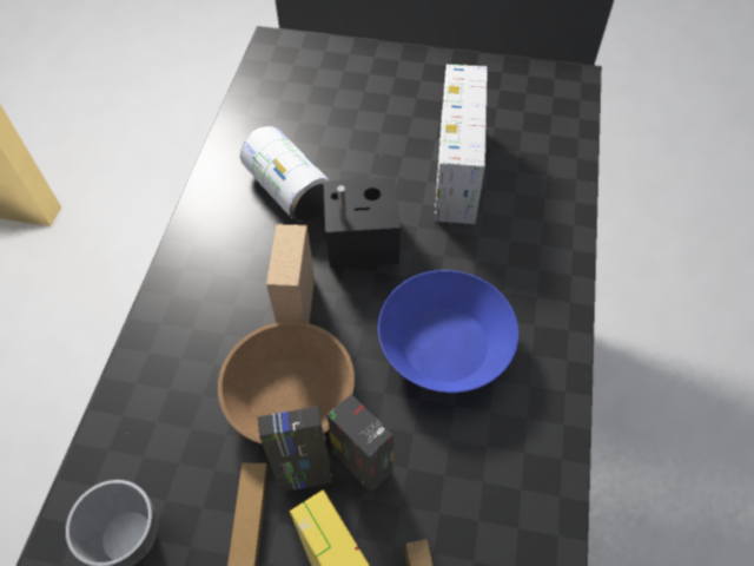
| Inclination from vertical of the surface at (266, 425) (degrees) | 90° |
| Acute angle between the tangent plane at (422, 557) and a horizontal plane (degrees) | 0° |
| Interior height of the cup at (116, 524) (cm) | 5.5 cm |
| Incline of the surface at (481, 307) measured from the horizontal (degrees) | 50° |
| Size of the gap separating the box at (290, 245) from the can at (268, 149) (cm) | 7.2 cm |
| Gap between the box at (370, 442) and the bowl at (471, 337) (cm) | 7.0 cm |
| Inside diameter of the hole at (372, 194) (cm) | 2.1 cm |
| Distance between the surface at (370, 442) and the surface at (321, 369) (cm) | 16.3 cm |
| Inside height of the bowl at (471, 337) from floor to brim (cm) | 3.7 cm |
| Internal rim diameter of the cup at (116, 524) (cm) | 7.1 cm |
